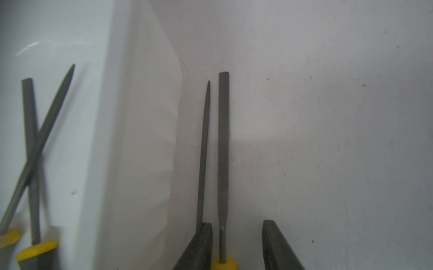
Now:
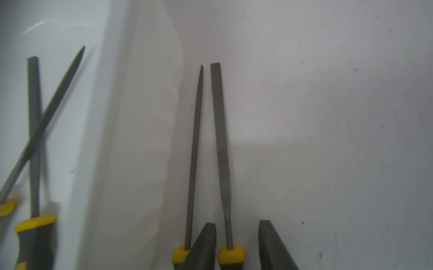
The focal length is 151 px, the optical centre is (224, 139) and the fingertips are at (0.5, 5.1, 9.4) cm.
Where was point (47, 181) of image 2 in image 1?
[47, 205]
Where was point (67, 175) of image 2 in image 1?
[69, 197]
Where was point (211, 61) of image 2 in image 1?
[219, 70]
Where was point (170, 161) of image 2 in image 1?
[175, 176]
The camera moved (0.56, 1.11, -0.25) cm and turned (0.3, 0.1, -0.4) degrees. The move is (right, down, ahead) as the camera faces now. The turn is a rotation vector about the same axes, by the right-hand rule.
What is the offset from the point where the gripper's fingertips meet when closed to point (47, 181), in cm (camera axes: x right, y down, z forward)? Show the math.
Same point in image 1: (47, 205)
Lens distortion: small, but non-square pixels can throw off triangulation
Estimated depth ≈ 11.1 cm
Right of the camera ≈ -13.1 cm
Down from the camera ≈ 2.9 cm
From the fingertips = (right, down, depth) - fingertips = (-13.1, 2.9, 11.1) - (0.5, 5.1, 9.4) = (-13.6, -2.2, 1.7) cm
If I closed now, would that point be between the fingertips? no
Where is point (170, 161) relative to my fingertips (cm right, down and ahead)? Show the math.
Same point in image 1: (175, 176)
Lens distortion: small
Without the rotation = (175, 176) rotated by (-0.3, -0.1, 0.4) degrees = (174, 177)
Parallax in y = 177 - 161 = 16 px
Pixels from centre = 177 - 139 = 38 px
Depth = (focal length * move down - pixels from centre * move ahead) / parallax = (151 * 1.11 - 38 * (-0.25)) / 16 = (167.61 - (-9.5)) / 16 = 177.11 / 16 = 11.1 cm
Right of the camera = (x - centre x) * depth / focal length = (170 - 224) * 11.1 / 151 = -4.0 cm
Down from the camera = (y - centre y) * depth / focal length = (161 - 139) * 11.1 / 151 = 1.6 cm
From the fingertips = (right, down, depth) - fingertips = (-4.0, 1.6, 11.1) - (0.5, 5.1, 9.4) = (-4.5, -3.5, 1.7) cm
If I closed now, would that point be between the fingertips? no
